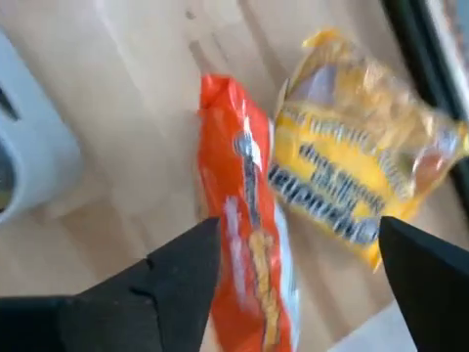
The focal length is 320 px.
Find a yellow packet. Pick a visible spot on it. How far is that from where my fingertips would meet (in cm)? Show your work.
Where the fingertips would meet: pixel (305, 230), depth ≈ 10.9 cm
Yellow packet: pixel (370, 199), depth ≈ 20.9 cm
Forward = object depth − fingertip depth = 20.9 − 10.9 = 10.0 cm
Right of the fingertips ≈ 5.3 cm
Down from the fingertips ≈ -0.3 cm
Straight-line distance = √(forward² + right² + down²) = √(10.0² + 5.3² + (-0.3)²) = 11.3 cm
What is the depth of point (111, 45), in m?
0.209
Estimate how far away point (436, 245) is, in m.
0.080
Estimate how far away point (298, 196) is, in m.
0.206
